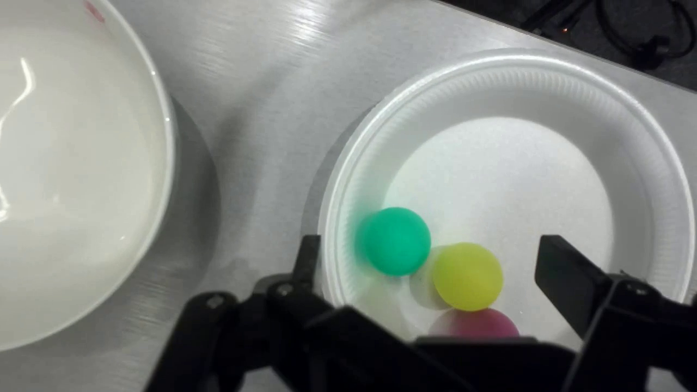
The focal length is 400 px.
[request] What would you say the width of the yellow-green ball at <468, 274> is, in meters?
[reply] Maybe 0.040 m.
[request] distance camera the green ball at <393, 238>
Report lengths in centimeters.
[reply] Around 23.2 cm.
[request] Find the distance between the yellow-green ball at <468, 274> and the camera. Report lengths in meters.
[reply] About 0.234 m from the camera.
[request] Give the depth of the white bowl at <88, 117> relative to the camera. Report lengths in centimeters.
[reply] Looks like 23.4 cm.
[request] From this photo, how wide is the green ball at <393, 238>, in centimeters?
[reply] Looks like 4.1 cm.
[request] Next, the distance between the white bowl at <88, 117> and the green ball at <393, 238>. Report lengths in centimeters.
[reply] Somewhere around 19.1 cm.
